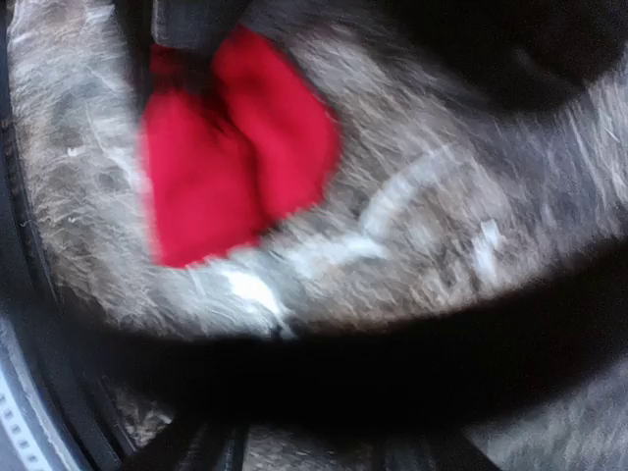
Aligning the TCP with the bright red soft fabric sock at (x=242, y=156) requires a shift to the left.
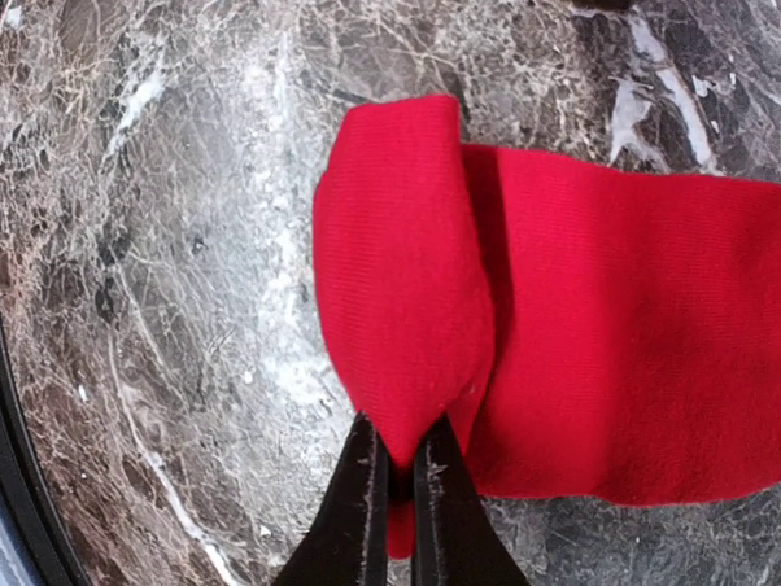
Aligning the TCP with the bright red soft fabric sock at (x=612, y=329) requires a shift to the right.
